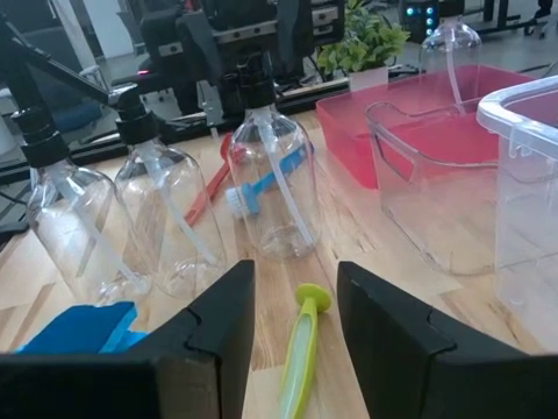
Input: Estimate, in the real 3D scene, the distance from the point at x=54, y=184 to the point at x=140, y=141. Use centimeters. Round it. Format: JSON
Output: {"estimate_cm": 7}
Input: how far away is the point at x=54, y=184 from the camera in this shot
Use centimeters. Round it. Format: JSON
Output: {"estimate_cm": 28}
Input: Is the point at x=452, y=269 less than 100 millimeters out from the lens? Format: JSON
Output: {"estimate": false}
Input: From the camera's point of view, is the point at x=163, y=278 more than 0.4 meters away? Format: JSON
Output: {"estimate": false}
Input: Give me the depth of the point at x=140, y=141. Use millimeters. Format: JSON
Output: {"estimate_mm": 301}
